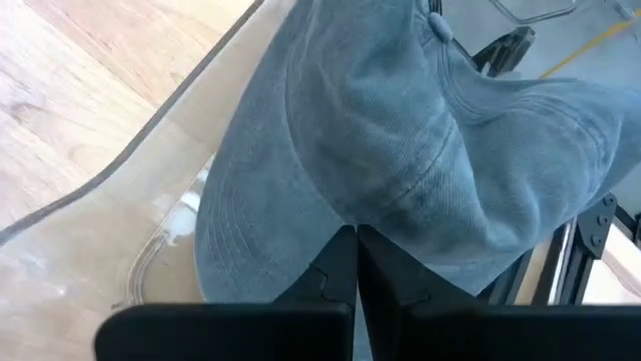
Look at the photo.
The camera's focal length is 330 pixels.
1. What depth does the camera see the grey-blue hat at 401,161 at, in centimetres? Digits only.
9.7
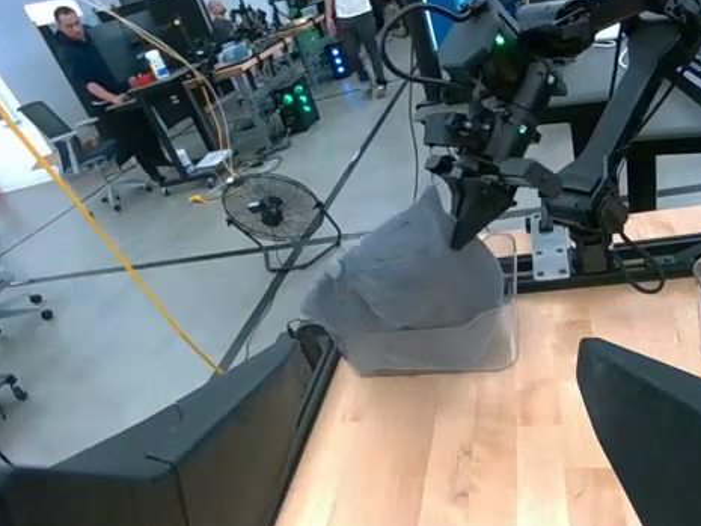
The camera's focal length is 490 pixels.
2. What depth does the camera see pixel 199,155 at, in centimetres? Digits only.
503.5
